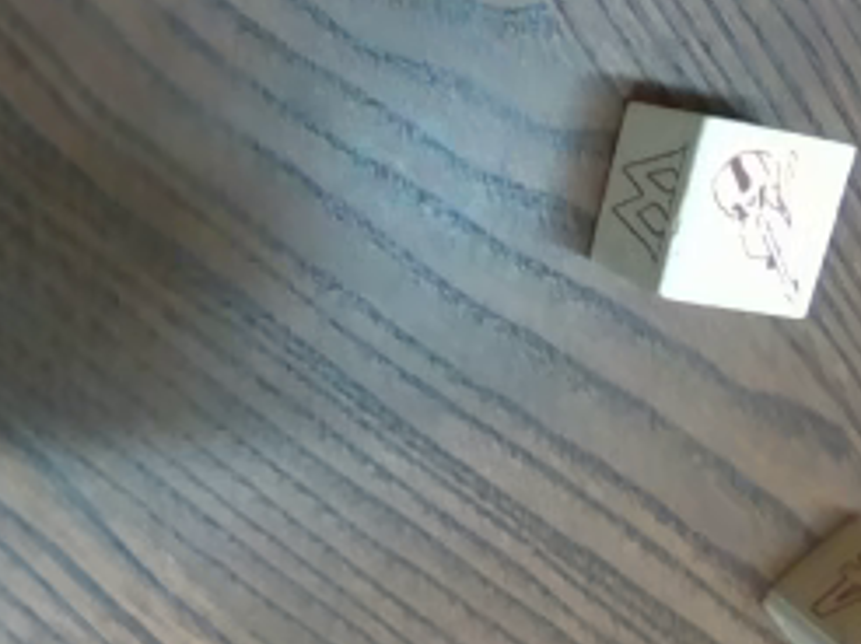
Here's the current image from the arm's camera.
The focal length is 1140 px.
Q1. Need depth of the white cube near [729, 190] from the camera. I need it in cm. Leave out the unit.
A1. 18.7

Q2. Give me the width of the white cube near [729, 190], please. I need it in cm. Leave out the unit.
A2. 3.8

